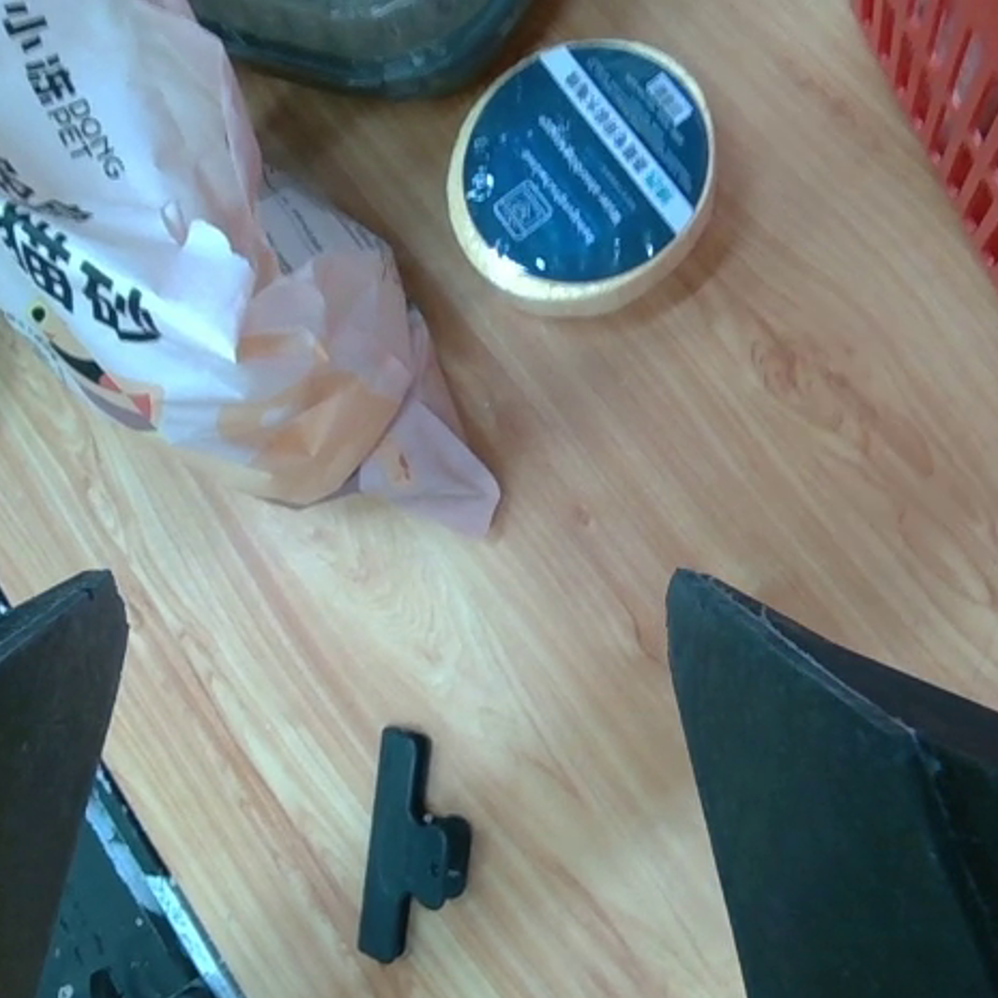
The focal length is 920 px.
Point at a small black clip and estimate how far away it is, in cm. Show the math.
Location: (419, 853)
Opposite edges: (369, 842), (469, 854)
Size in the image = sqrt((469 - 369)^2 + (854 - 842)^2) = 101 px
True size: about 4.5 cm
Depth = focal length * true size / size in the image = 920 * 4.5 / 101 = 41.0 cm
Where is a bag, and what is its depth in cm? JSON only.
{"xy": [20, 69], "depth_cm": 28.8}
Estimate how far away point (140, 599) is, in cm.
45.5
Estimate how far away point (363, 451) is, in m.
0.35
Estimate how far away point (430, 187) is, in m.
0.42
